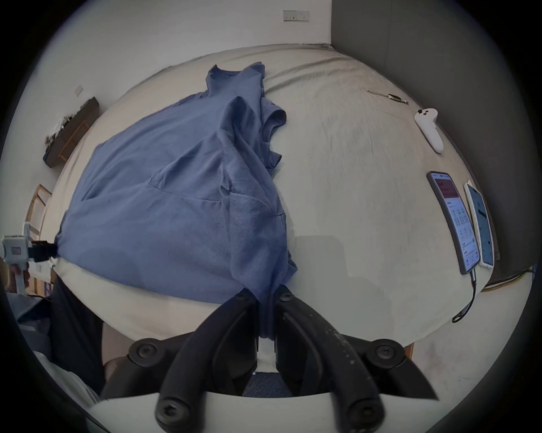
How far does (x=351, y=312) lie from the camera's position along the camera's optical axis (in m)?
0.12

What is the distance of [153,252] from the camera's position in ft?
0.49

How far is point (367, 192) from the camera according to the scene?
15.7 centimetres

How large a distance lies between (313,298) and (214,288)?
9.1 centimetres

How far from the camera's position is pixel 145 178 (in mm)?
190

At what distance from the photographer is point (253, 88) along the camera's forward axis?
0.846 feet

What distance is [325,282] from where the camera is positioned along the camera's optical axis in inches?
5.08

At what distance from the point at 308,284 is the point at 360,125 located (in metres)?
0.24

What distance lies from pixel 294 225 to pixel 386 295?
116mm

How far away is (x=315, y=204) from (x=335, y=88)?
0.32m

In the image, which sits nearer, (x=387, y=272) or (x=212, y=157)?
(x=387, y=272)

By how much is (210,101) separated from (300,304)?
371 millimetres

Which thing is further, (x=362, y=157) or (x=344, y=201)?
(x=362, y=157)

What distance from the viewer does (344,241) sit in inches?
5.50

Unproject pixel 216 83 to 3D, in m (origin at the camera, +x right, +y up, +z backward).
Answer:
(-0.137, 0.337, -0.294)

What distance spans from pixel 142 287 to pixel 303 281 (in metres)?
0.19

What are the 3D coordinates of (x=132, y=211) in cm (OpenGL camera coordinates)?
(-19.4, 0.8, -16.9)

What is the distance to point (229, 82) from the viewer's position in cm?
29.4

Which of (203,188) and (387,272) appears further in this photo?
(203,188)

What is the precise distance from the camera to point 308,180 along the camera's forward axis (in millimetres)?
167

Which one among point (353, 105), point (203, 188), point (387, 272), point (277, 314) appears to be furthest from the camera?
point (353, 105)

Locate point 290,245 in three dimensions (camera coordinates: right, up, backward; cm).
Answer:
(1.8, -2.6, -14.4)

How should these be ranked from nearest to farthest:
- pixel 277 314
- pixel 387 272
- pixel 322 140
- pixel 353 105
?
1. pixel 277 314
2. pixel 387 272
3. pixel 322 140
4. pixel 353 105
